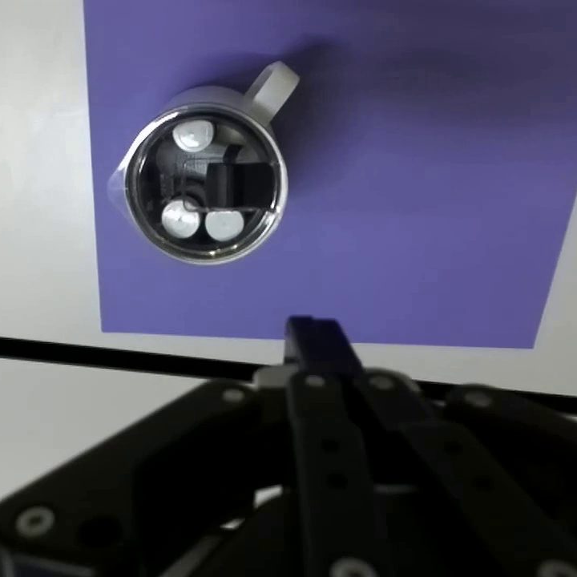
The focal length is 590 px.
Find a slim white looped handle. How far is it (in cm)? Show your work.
Pixel: (272, 89)
Opposite edges: (252, 115), (288, 67)
Span in the image = sqrt((288 - 252)**2 + (115 - 67)**2) = 60 px
True span ~ 3.0 cm
Distance = focal length * true span / span in the image = 590 * 3.0 / 60 = 29.5 cm
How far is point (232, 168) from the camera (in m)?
0.304
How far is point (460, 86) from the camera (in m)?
0.372
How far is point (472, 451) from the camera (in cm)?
9.7
